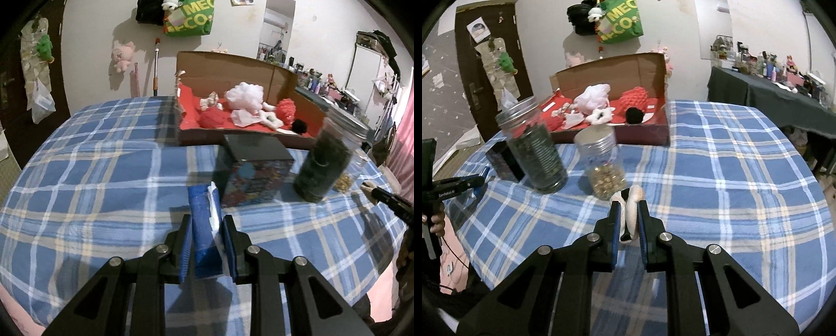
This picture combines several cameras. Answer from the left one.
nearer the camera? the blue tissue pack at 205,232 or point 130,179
blue tissue pack at 205,232
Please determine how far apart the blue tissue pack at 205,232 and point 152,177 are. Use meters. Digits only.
0.104
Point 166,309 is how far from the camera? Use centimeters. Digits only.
9.0
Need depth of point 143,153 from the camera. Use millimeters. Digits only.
210
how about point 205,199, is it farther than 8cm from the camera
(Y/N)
Y
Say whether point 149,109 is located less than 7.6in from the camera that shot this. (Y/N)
N
